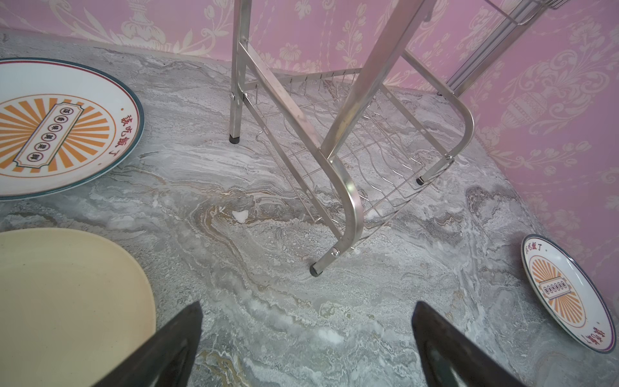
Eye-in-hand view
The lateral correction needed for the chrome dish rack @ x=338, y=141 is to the right.
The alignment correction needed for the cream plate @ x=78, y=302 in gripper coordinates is 21 cm to the left and 9 cm down.
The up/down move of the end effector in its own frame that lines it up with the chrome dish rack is 4 cm up.
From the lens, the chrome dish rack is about 17 cm away.
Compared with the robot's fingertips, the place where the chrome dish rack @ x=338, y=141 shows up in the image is higher.
